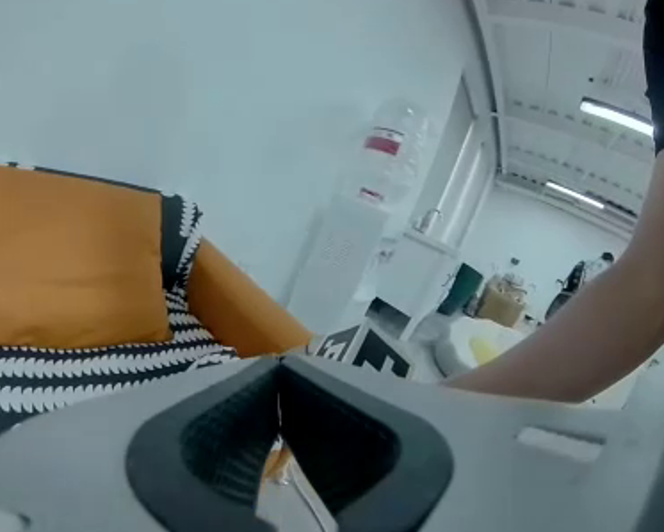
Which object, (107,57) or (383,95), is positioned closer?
(107,57)

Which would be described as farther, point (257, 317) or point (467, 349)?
point (467, 349)

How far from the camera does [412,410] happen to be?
0.255 feet

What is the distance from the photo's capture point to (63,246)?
34.3cm

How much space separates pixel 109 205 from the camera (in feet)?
1.464

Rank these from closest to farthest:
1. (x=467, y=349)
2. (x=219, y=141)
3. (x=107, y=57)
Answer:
(x=107, y=57)
(x=219, y=141)
(x=467, y=349)

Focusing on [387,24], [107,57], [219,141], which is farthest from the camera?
[387,24]

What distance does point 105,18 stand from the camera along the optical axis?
1.130ft

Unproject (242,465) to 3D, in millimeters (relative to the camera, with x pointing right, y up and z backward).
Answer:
(-28, -72, -83)

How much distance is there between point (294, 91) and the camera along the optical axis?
33.50 inches

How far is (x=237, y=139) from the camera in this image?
2.532 feet

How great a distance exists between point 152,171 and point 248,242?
1.465ft

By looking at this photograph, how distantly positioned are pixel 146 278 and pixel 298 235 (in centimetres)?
73.9

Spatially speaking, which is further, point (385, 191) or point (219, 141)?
point (385, 191)

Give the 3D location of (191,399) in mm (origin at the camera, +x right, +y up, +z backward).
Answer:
(-41, -42, -72)

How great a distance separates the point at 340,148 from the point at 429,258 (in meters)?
1.124

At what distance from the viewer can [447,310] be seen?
257.9cm

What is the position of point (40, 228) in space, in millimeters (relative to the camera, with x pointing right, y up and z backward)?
(-517, 54, -307)

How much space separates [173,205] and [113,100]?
0.328 m

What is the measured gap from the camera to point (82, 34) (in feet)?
1.061

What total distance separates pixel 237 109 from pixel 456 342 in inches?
68.49

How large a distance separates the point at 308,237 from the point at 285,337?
2.425 feet

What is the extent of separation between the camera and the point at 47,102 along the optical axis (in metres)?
0.333
